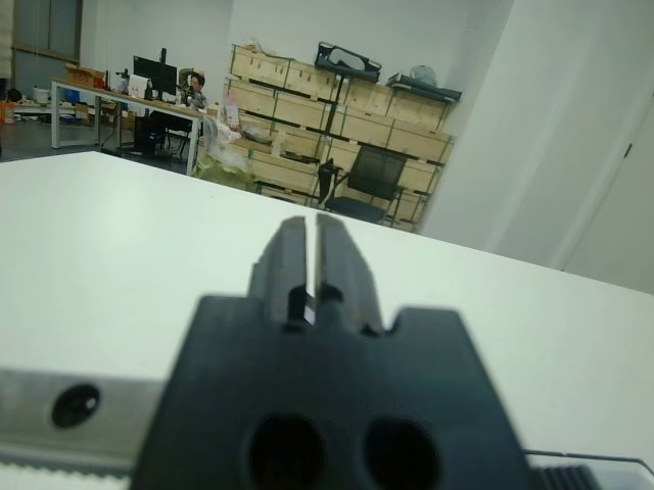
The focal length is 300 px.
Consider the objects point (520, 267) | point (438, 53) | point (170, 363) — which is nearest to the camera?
point (170, 363)

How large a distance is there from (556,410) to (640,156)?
3.191m

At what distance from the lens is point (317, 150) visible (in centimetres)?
304.2

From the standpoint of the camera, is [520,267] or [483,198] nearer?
[520,267]

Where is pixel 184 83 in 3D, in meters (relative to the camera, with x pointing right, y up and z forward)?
(-1.478, 1.938, 3.576)

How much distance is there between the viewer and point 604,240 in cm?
241.8

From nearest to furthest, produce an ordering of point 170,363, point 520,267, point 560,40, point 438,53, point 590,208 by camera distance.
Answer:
point 170,363
point 520,267
point 560,40
point 590,208
point 438,53

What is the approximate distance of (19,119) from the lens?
3.687m

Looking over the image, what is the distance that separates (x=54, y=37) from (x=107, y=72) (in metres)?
1.602

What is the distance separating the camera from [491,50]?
7.582 feet

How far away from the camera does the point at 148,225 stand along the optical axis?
1.282 ft

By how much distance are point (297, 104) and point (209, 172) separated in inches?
46.55

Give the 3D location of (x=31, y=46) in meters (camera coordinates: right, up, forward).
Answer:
(-3.414, 2.459, 3.548)

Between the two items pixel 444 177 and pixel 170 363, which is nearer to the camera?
pixel 170 363

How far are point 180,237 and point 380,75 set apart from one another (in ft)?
10.041

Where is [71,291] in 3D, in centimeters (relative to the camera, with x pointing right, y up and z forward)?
(-19.1, -3.6, 24.0)

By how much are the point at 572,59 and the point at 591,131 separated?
0.572 meters

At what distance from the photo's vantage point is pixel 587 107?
2.283m

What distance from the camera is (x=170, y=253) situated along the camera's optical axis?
1.105 feet

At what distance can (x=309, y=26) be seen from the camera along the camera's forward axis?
2887 millimetres

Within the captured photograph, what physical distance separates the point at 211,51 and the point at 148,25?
2.587ft

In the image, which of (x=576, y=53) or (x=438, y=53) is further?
(x=438, y=53)

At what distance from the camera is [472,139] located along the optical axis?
2.487 metres
